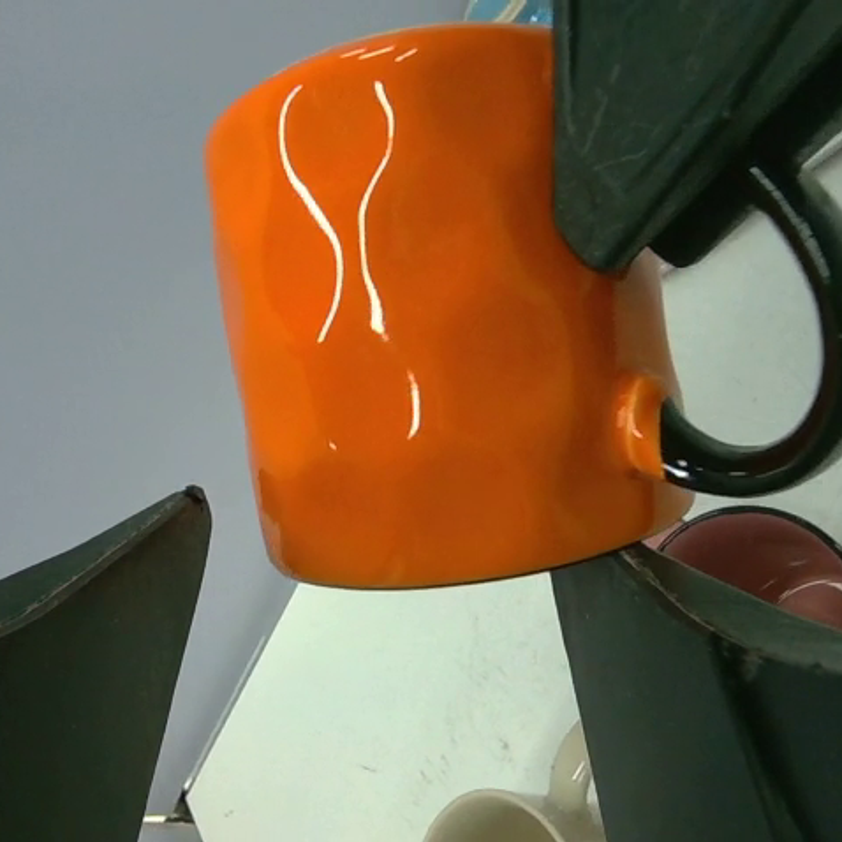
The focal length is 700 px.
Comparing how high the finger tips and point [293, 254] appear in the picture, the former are lower.
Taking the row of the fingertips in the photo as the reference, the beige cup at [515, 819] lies below it.
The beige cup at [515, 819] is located 22 cm from the end effector's fingertips.
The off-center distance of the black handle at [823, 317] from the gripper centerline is 6 cm to the right.
